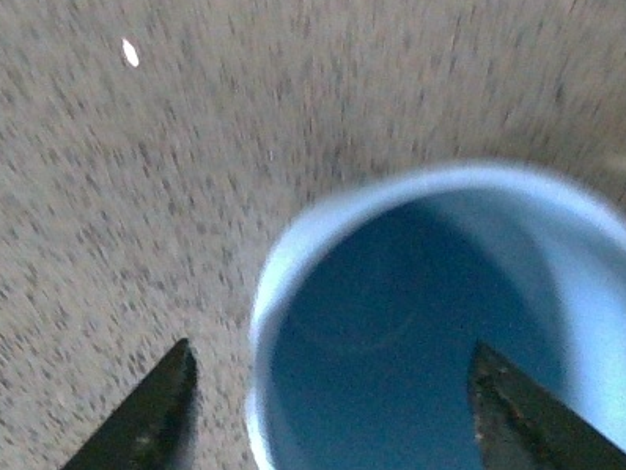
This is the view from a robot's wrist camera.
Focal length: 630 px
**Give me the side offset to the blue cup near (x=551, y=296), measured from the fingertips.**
right 5.0 cm

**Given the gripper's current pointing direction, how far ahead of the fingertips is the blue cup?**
approx. 2.7 cm

